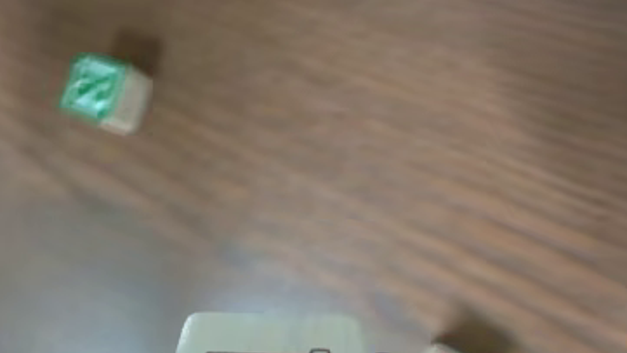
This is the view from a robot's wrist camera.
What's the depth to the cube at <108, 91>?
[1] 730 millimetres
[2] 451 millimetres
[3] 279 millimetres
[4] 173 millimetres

3

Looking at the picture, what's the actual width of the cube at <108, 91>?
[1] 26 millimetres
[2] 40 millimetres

2

